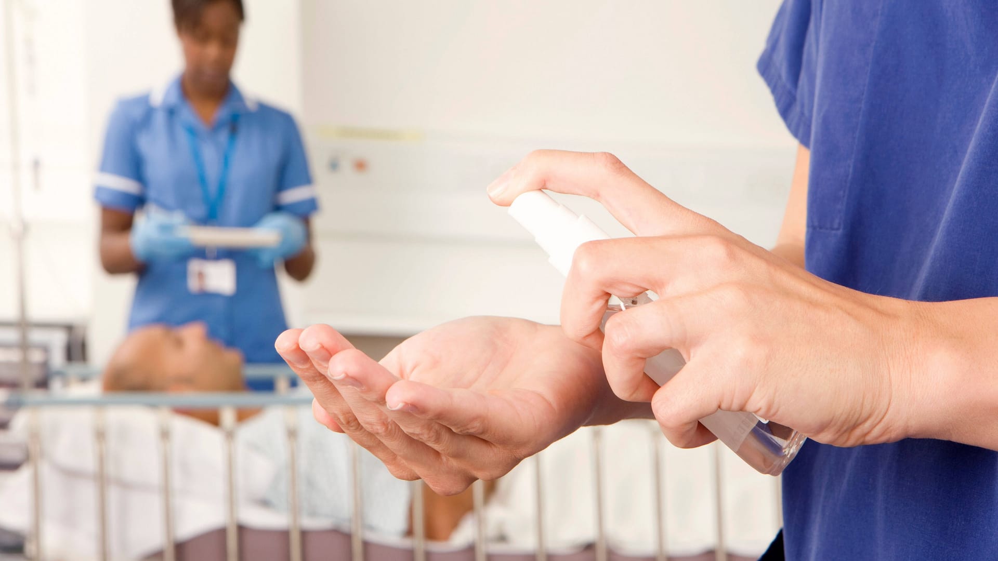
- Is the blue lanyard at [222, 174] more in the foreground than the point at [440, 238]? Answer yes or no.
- Yes
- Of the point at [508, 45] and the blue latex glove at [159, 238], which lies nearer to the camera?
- Should be the blue latex glove at [159, 238].
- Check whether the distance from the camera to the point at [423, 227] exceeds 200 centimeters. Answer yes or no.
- Yes
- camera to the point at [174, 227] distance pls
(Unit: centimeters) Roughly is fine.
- Its depth is about 231 centimeters.
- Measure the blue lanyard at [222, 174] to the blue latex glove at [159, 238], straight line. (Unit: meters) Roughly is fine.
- About 0.20 meters.
